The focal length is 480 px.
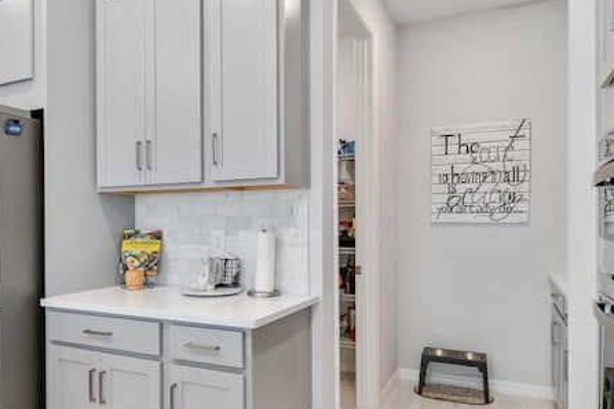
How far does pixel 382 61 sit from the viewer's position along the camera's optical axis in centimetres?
359

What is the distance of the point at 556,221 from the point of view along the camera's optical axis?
3688mm

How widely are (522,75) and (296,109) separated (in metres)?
2.32

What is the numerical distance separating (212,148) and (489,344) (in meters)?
2.76

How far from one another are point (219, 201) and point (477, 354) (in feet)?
7.82

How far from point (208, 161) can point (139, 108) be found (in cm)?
49

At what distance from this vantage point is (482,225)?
12.7ft

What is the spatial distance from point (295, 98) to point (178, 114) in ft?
1.87

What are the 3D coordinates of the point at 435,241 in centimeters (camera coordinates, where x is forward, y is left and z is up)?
(397, -101, -30)

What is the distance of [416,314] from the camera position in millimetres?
3995

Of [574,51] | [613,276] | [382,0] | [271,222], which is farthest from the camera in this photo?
[382,0]

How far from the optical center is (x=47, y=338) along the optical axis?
6.95 ft

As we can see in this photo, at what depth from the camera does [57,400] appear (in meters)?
2.07

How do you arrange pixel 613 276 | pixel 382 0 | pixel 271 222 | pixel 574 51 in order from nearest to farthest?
pixel 613 276
pixel 574 51
pixel 271 222
pixel 382 0

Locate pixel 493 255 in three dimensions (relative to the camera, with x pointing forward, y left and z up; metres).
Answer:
(3.83, -1.40, -0.40)

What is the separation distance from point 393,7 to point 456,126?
3.32ft

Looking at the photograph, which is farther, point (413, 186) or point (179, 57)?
point (413, 186)

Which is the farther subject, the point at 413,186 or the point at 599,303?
the point at 413,186

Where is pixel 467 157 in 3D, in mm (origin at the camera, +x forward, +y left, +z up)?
(3882, -1212, 350)

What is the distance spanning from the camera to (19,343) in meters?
2.08

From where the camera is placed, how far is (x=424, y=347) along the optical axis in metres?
3.93

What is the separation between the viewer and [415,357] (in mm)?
3972
